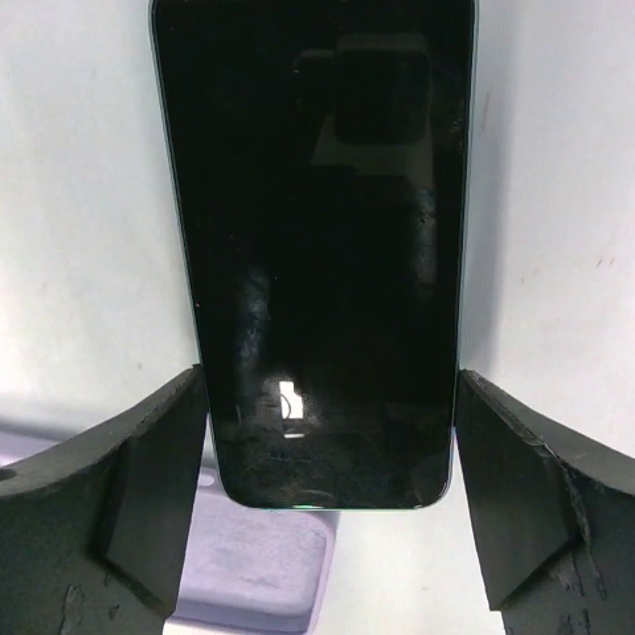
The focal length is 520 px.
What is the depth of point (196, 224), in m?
0.126
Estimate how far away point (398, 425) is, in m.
0.145
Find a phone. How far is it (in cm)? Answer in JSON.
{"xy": [318, 113], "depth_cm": 11.3}
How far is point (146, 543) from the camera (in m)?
0.098
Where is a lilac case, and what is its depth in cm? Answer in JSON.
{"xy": [255, 565], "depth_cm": 19.8}
